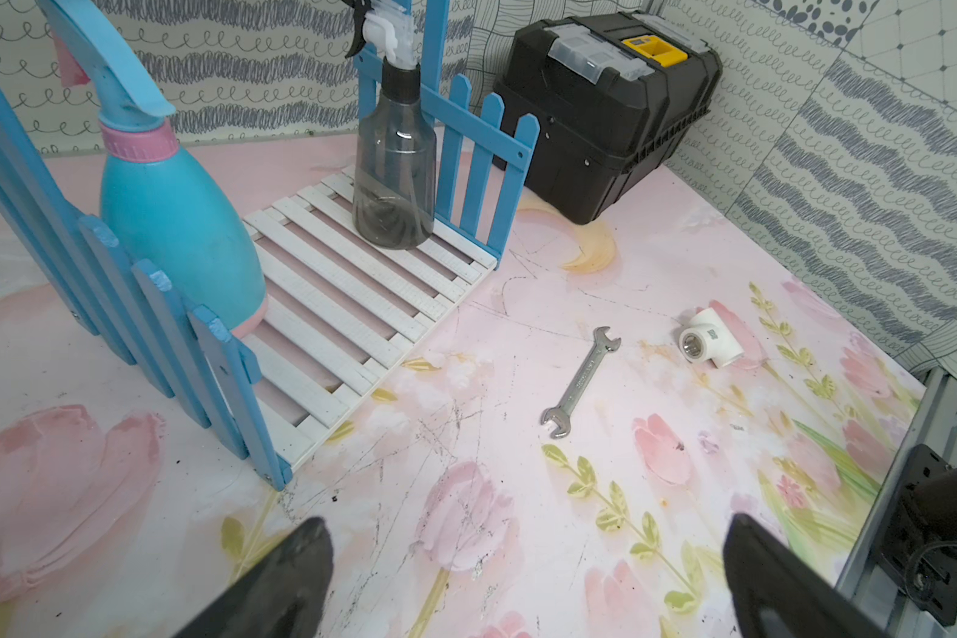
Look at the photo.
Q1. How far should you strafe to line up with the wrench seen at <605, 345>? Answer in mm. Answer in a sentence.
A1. The left/right displacement of the wrench seen at <605, 345> relative to the tool tip is 87 mm to the right.

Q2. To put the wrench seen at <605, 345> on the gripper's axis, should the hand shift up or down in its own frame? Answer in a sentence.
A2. In the tool frame, pointing straight at the wrench seen at <605, 345> requires the gripper to move down.

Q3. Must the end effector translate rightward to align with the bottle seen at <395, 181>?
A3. no

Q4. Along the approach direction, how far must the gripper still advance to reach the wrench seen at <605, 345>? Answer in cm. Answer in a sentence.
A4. The approach depth from the fingertips to the wrench seen at <605, 345> is about 32.3 cm.

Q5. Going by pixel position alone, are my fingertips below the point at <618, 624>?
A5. No.

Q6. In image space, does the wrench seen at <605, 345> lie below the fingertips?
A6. No.

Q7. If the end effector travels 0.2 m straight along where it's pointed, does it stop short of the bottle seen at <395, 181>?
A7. yes

